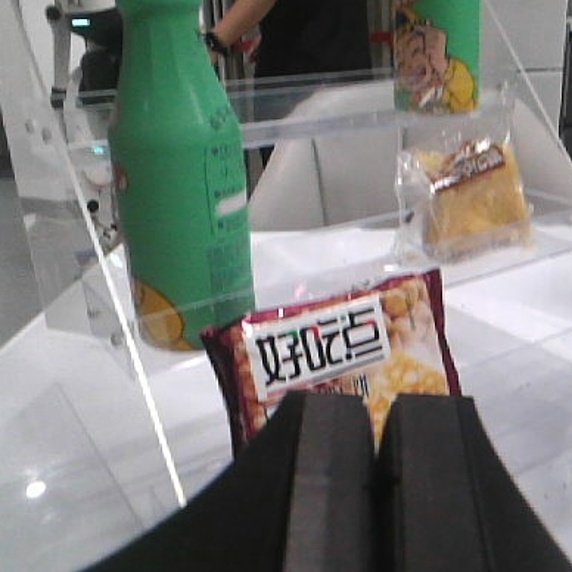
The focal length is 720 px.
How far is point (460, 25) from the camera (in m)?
0.517
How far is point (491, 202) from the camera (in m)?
0.491
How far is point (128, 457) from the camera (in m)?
0.477
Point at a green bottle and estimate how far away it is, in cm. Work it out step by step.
Pixel: (177, 158)
Endpoints: (112, 159), (240, 146)
Apparent size = √((240 - 112)² + (159 - 146)²) = 129 px
Real size ≈ 6.2 cm
Depth = focal length · real size / apparent size = 720 · 6.2 / 129 = 34.6 cm
